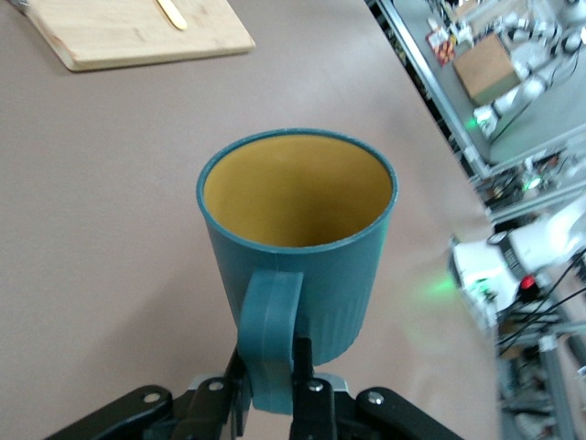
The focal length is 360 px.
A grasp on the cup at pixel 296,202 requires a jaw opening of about 7 cm.
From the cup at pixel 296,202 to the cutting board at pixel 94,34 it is 33 cm.
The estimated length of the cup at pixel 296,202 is 11 cm.
